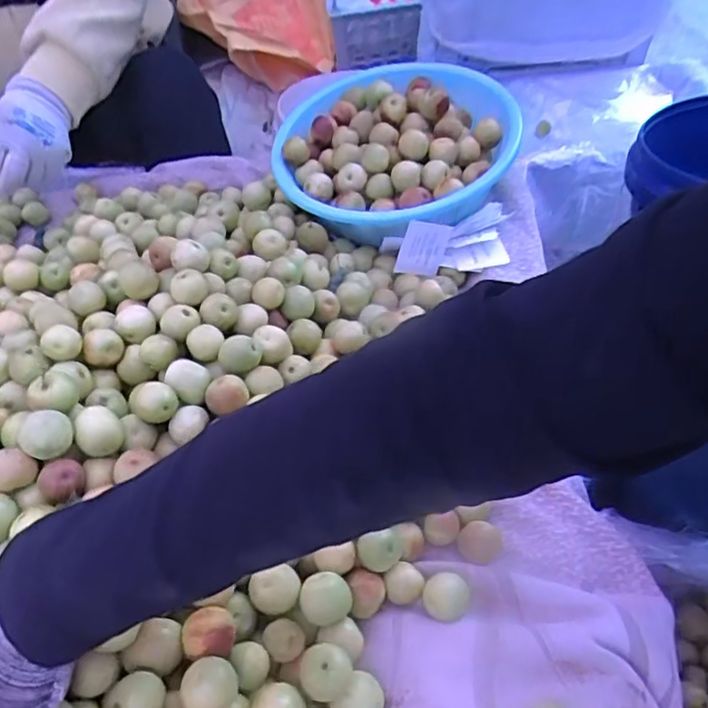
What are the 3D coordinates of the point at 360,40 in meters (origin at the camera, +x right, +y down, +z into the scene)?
(0.023, -1.064, 2.052)

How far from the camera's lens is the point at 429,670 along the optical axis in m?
0.381

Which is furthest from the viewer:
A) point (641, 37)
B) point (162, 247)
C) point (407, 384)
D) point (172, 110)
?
point (641, 37)

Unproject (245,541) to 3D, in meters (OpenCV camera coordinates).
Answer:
(-0.045, 0.078, 0.252)

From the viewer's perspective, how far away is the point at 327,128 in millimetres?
719

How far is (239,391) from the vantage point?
445 millimetres

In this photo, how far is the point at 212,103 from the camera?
87.8 centimetres

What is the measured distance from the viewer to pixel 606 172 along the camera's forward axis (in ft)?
3.811

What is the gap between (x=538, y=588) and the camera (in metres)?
0.410

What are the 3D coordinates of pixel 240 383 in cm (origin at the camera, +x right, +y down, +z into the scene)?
(-8.4, 2.2, 44.8)

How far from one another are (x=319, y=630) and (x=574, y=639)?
163 millimetres

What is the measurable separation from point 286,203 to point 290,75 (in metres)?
1.402

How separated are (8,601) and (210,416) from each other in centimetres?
19.2

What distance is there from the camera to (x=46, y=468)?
1.301 feet

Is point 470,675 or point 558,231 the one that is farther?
point 558,231

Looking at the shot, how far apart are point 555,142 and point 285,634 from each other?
3.905 ft

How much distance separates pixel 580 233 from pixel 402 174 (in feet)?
2.328

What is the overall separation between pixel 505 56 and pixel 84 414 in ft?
4.324

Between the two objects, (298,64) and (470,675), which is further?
(298,64)

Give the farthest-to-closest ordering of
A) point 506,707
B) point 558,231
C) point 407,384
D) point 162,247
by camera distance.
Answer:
point 558,231, point 162,247, point 506,707, point 407,384

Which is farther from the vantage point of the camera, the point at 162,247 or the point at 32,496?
the point at 162,247

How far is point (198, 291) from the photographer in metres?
0.491

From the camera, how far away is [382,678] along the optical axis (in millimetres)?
382
